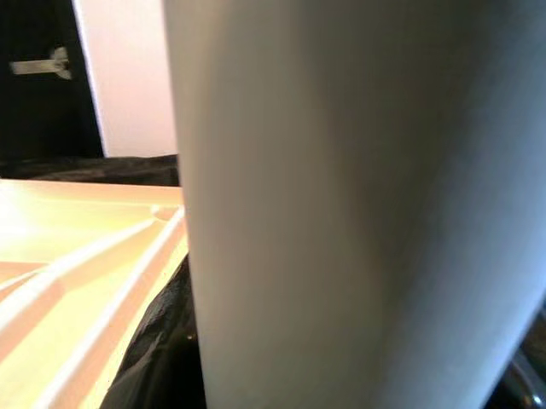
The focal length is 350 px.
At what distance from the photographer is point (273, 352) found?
6.4 cm

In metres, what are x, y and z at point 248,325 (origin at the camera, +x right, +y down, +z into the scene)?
(-0.004, 0.023, 0.064)

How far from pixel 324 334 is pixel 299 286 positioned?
1.0cm

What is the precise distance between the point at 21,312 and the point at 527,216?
30.5cm

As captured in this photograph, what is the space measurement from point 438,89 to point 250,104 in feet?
0.087

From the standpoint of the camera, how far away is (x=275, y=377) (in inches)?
2.56

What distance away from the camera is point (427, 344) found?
6.0cm

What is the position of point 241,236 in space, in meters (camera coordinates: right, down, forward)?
(-0.005, 0.006, 0.061)

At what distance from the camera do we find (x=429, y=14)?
0.136 ft

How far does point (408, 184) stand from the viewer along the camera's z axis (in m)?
0.049

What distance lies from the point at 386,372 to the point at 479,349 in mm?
18

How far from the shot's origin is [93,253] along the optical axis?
0.319 m

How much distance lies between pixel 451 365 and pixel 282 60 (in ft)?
0.198

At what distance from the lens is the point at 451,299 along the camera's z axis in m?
0.056

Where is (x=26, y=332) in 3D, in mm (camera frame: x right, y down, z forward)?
(-165, 88, 231)

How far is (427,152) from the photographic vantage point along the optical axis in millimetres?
47

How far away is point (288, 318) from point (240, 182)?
0.083ft

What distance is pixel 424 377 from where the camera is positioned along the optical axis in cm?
6.2
